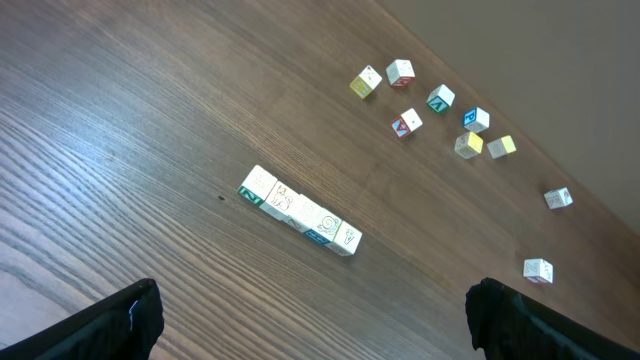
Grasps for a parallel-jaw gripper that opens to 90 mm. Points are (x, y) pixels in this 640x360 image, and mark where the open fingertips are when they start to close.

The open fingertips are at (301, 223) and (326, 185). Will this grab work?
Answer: No

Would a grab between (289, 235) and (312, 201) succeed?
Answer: Yes

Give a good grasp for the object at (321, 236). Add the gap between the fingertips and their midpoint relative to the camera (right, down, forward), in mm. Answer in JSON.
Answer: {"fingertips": [[266, 231], [317, 197]], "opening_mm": 78, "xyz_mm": [-33, 38, 383]}

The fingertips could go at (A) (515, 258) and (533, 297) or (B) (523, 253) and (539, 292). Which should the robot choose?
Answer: B

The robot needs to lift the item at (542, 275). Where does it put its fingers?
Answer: [[524, 285], [540, 256]]

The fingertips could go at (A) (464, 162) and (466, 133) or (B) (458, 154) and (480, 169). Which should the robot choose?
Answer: A

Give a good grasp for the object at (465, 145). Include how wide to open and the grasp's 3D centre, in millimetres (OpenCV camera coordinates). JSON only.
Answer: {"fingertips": [[466, 130], [470, 169]], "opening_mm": 74, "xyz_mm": [251, -54, 551]}

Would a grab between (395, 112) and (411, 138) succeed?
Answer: Yes

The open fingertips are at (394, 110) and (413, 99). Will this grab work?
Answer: No

